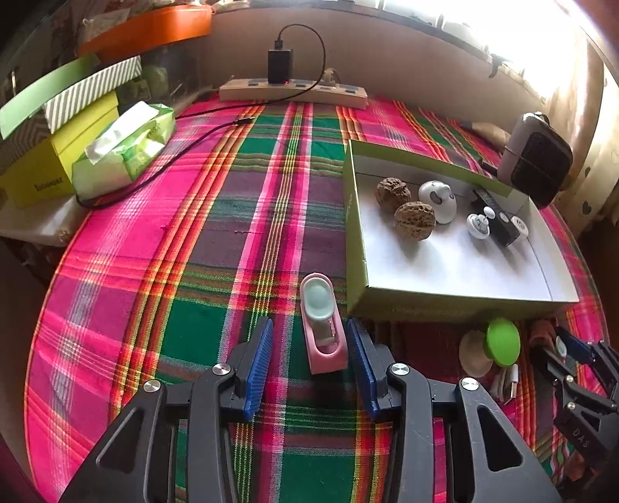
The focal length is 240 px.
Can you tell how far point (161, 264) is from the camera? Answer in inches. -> Somewhere near 5.6 in.
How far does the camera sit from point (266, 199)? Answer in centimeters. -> Point (266, 199) sits about 18.2 cm away.
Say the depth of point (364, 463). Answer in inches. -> Depth: 3.5 in.
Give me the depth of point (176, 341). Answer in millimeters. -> Point (176, 341) sits about 116 mm away.
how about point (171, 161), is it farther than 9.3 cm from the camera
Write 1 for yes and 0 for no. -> 1
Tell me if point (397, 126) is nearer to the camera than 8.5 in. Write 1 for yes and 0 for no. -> 0
